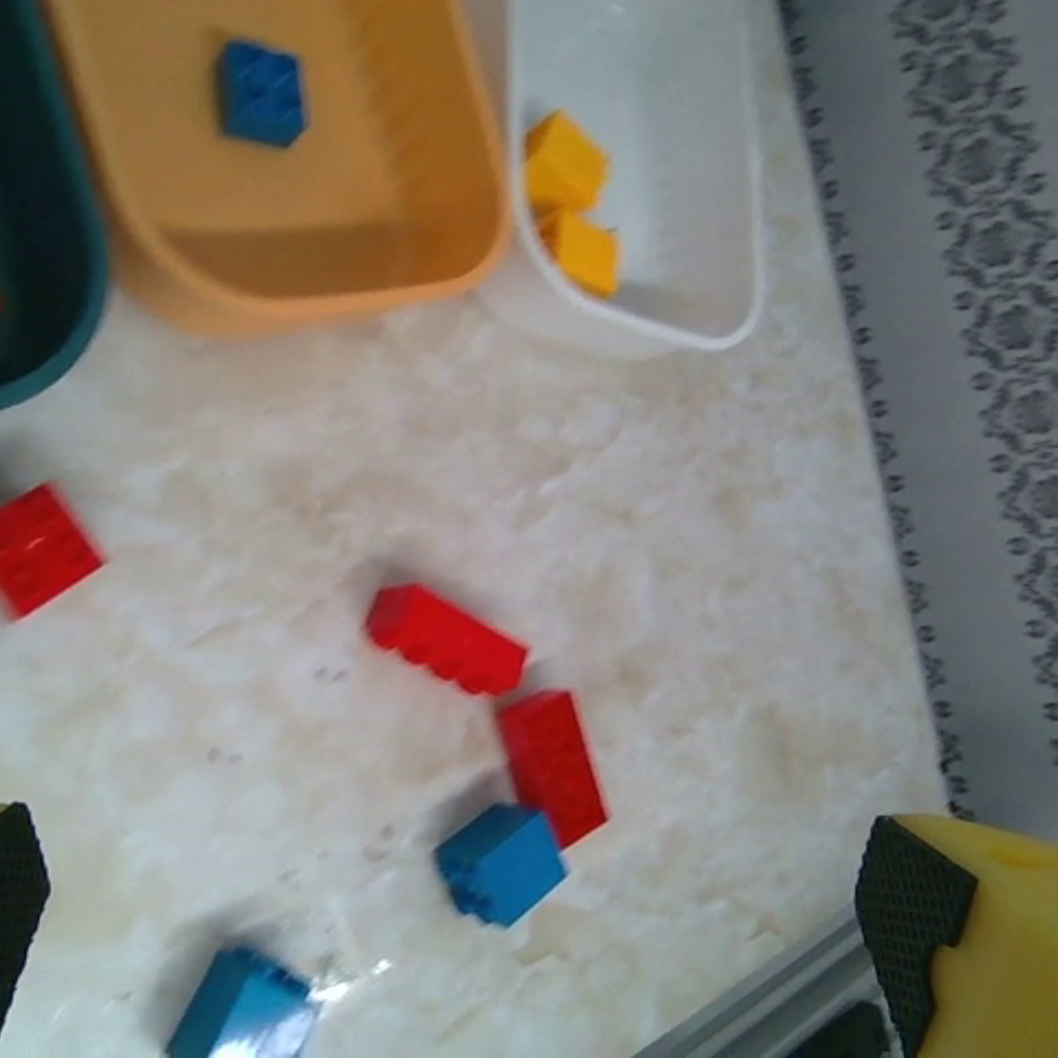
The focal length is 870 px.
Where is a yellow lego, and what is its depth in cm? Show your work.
Position in the image: (569, 170)
Endpoints: (566, 115), (566, 208)
Span in pixels = 208 - 115 = 93 px
Actual span ≈ 4.4 cm
Depth = focal length × actual span / span in pixels = 870 × 4.4 / 93 = 41.2 cm
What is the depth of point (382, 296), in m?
0.315
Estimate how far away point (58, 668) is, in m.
0.299
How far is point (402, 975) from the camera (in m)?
0.354
